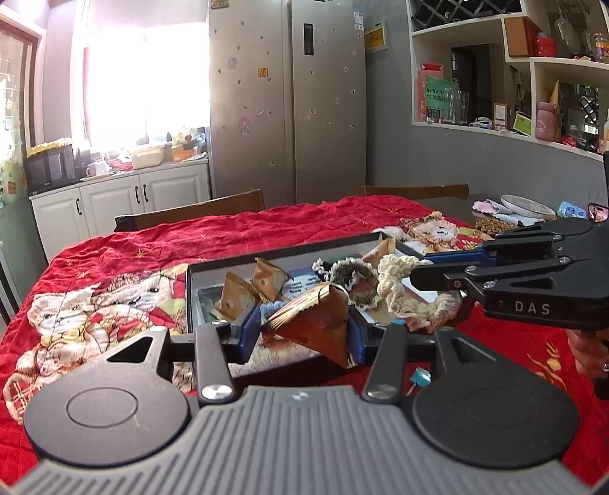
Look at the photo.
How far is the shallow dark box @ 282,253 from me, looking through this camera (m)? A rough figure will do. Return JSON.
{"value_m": 0.42}
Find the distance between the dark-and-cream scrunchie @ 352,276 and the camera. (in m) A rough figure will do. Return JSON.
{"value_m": 0.38}
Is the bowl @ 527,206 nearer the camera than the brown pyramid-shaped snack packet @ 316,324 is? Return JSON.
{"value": false}
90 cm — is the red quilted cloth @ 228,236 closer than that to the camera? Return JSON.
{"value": true}
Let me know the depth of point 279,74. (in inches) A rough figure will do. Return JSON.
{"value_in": 52}
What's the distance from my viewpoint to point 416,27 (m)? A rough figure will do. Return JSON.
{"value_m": 1.09}
